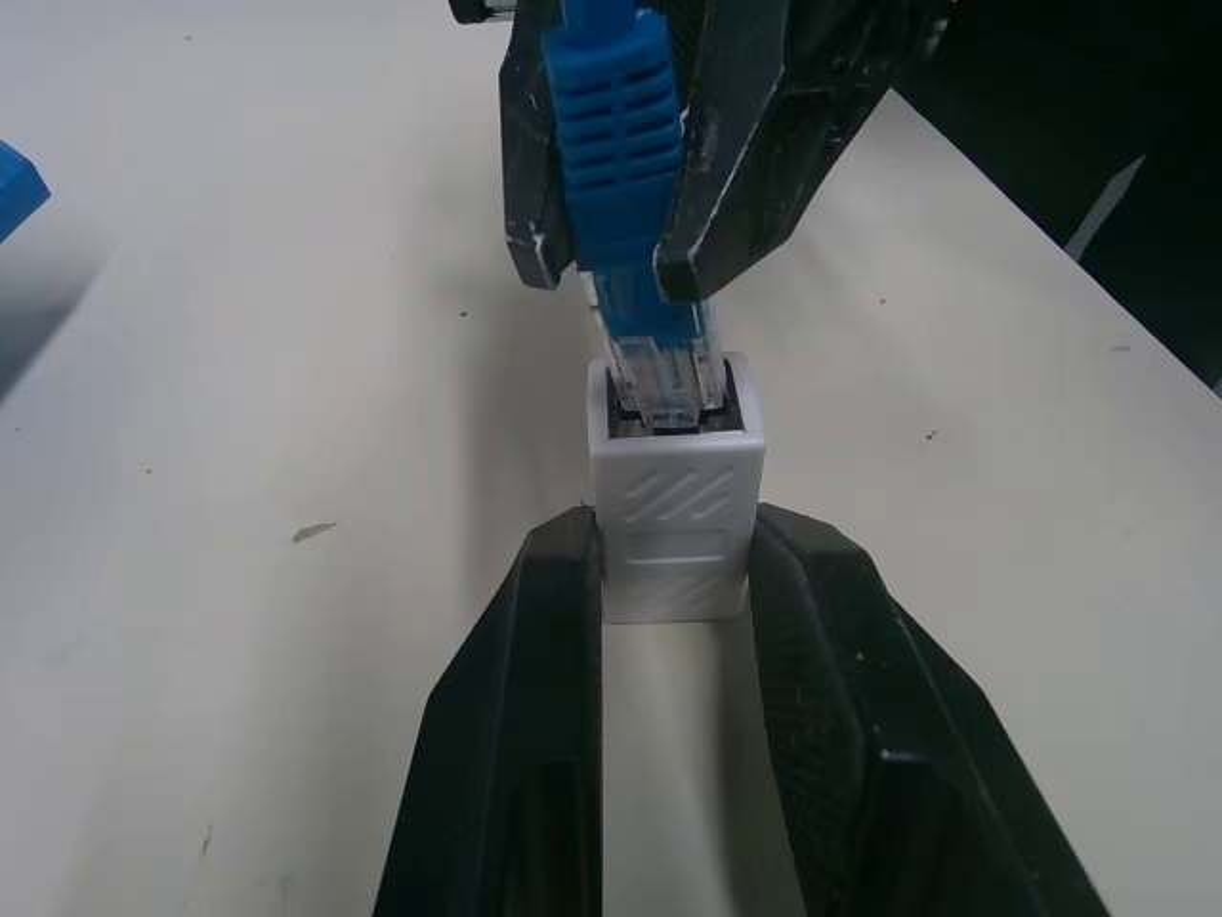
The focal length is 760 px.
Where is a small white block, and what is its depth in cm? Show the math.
Pixel: (676, 497)
Edge pixels: (595, 494), (759, 484)
Apparent span = √((759 - 595)² + (494 - 484)²) = 164 px
Physical span ≈ 1.9 cm
Depth = focal length · physical span / apparent span = 760 · 1.9 / 164 = 8.8 cm
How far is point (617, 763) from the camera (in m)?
0.092
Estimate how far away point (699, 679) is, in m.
0.100
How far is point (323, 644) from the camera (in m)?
0.105
